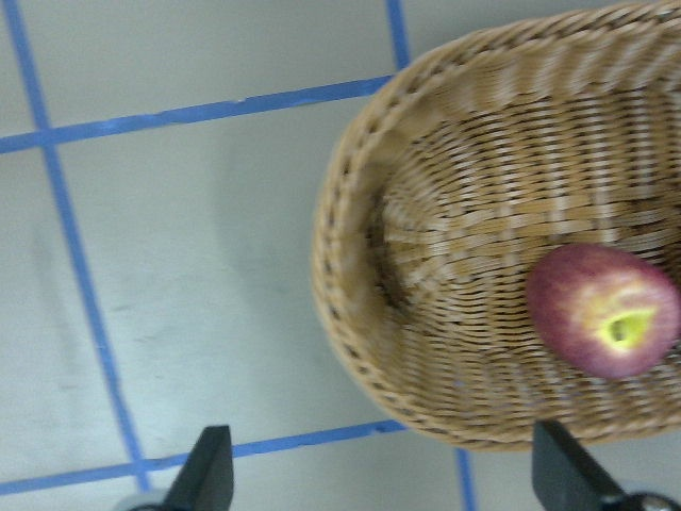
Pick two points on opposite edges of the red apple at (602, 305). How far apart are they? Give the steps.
True size ≈ 7.1 cm
Endpoints: (572, 364), (630, 255)
Size in the image = sqrt((630 - 572)^2 + (364 - 255)^2) = 123 px
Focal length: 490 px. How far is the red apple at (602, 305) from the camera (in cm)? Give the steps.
Depth = focal length * true size / size in the image = 490 * 7.1 / 123 = 28.3 cm
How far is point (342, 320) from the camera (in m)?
0.277
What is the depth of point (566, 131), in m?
0.322
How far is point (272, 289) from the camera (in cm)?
34.1
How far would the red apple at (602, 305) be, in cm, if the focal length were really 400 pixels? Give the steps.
Depth = focal length * true size / size in the image = 400 * 7.1 / 123 = 23.1 cm
